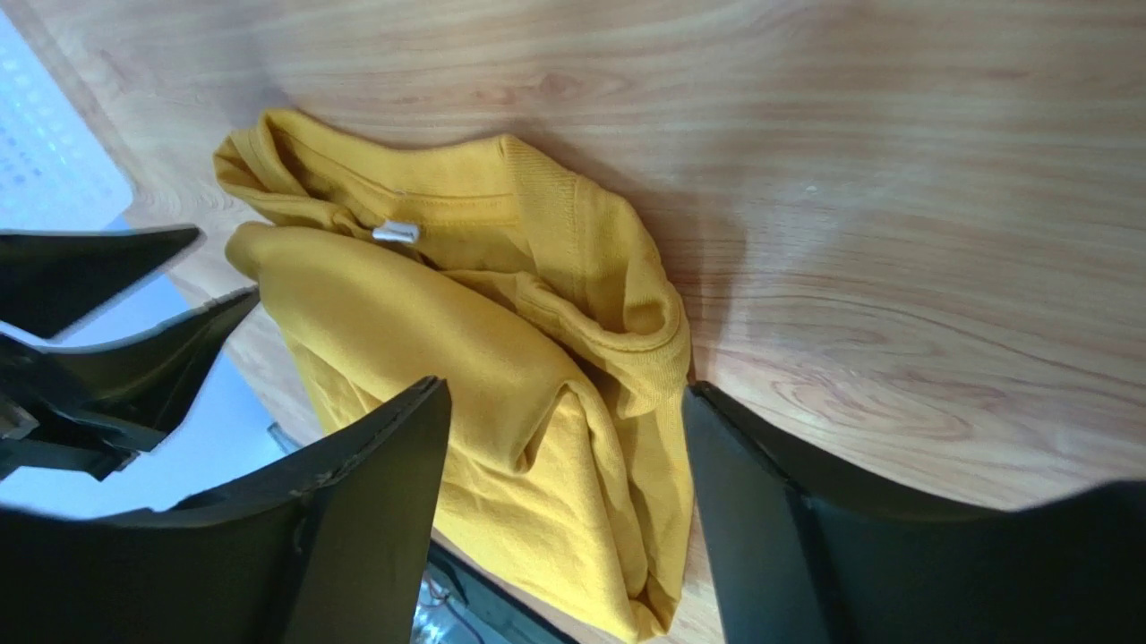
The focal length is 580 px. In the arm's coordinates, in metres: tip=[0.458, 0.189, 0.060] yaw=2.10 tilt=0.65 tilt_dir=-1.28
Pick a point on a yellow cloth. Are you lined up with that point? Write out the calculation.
Yellow cloth: pixel (526, 309)
Where the gripper would land, going straight down: (598, 350)
Offset right in the picture ≈ -0.029 m
Offset up in the picture ≈ -0.003 m
Picture right, in the arm's axes = (cos(yaw), sin(yaw)) = (cos(2.10), sin(2.10)) = (-0.505, 0.863)
Picture up, in the arm's axes = (-sin(yaw), cos(yaw)) = (-0.863, -0.505)
Move = offset right · picture right + offset up · picture up = -0.029 · (-0.505, 0.863) + (-0.003) · (-0.863, -0.505) = (0.017, -0.024) m
Target = tip + move = (0.458, 0.189) + (0.017, -0.024) = (0.475, 0.165) m
Length of the move = √(0.017² + (-0.024)²) = 0.029 m
Lined up (within 0.02 m)? 0.029 ≥ 0.02, so no
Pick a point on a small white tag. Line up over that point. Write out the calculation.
Small white tag: pixel (396, 231)
Where the gripper would land, going straight down: (598, 350)
Offset right in the picture ≈ -0.092 m
Offset up in the picture ≈ -0.001 m
Picture right, in the arm's axes = (cos(yaw), sin(yaw)) = (cos(2.10), sin(2.10)) = (-0.505, 0.863)
Picture up, in the arm's axes = (-sin(yaw), cos(yaw)) = (-0.863, -0.505)
Move = offset right · picture right + offset up · picture up = -0.092 · (-0.505, 0.863) + (-0.001) · (-0.863, -0.505) = (0.047, -0.079) m
Target = tip + move = (0.458, 0.189) + (0.047, -0.079) = (0.505, 0.110) m
Length of the move = √(0.047² + (-0.079)²) = 0.092 m
Lined up before the move (within 0.02 m)? 0.092 ≥ 0.02, so no
